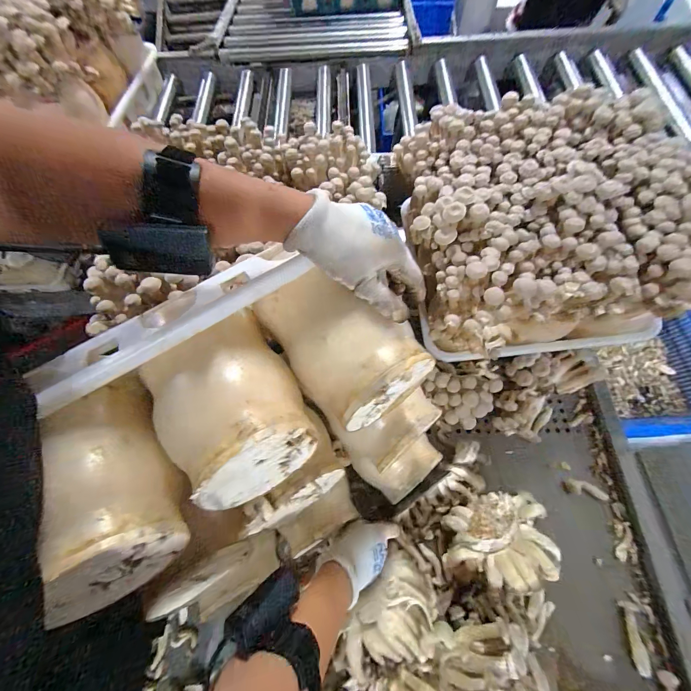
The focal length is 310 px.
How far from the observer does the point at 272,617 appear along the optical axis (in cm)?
30.1

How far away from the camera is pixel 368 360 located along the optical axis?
0.905ft

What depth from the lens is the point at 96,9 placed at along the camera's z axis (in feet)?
2.522

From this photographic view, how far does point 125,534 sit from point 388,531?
1.177ft

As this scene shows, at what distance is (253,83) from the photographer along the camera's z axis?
3.473 feet

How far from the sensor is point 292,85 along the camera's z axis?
1073 mm

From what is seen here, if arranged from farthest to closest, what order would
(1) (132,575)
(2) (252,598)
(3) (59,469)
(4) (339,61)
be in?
(4) (339,61)
(2) (252,598)
(1) (132,575)
(3) (59,469)

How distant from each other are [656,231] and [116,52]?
134.3 cm

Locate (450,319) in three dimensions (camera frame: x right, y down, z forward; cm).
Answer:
(15.8, -4.0, 46.4)

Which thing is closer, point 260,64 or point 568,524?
point 568,524

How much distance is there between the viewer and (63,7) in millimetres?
753

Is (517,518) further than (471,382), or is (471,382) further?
(471,382)

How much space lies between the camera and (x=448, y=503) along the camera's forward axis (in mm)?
552

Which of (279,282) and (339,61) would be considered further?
(339,61)

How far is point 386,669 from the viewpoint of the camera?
423 mm

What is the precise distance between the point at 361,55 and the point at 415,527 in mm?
1448

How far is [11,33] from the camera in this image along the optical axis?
2.024ft

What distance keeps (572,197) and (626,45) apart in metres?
1.060

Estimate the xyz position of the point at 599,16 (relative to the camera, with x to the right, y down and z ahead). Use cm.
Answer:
(96.6, -125.0, 116.8)

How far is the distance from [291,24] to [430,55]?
58.5 centimetres

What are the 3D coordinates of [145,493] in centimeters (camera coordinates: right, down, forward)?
(-16.7, 12.4, 25.7)

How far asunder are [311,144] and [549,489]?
0.815m

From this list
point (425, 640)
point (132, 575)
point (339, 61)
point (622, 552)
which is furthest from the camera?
point (339, 61)
